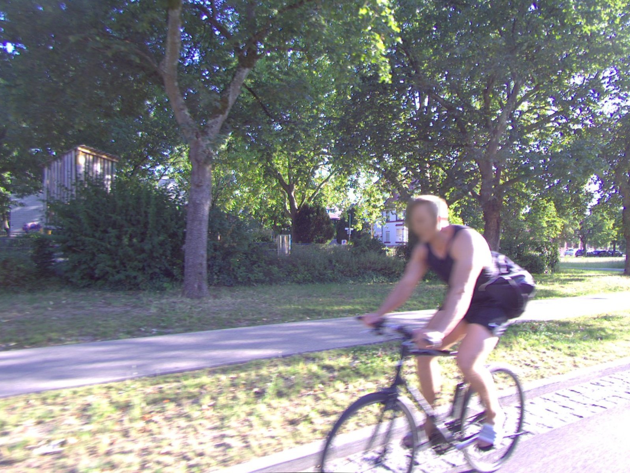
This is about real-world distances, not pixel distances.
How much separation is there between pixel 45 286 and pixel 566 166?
40.7 ft

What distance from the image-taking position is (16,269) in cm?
794

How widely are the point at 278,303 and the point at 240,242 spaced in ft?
8.85

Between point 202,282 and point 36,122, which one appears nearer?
point 202,282

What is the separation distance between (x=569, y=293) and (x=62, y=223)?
507 inches

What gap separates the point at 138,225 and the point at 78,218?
116 centimetres

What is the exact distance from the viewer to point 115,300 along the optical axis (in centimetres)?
706

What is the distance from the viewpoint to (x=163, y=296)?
25.2 feet

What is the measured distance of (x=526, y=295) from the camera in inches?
102

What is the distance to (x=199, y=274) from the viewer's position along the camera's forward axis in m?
8.02

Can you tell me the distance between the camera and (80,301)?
6.90m

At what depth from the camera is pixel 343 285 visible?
9840 millimetres

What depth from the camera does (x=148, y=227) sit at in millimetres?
8559

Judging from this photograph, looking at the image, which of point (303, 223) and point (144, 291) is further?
point (303, 223)

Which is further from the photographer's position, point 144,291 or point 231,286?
point 231,286

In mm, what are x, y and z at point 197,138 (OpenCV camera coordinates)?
(-2382, -1909, 7834)

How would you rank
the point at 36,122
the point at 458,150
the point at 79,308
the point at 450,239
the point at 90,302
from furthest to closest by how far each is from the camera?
the point at 458,150 → the point at 36,122 → the point at 90,302 → the point at 79,308 → the point at 450,239

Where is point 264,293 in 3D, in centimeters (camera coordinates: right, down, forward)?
(-111, 120, 840)

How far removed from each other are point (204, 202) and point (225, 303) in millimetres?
2120

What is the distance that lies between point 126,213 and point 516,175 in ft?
36.2

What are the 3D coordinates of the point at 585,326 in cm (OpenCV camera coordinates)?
(486, 156, 700)

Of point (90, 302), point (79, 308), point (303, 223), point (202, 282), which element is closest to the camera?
point (79, 308)

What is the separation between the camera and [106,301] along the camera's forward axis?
702 cm
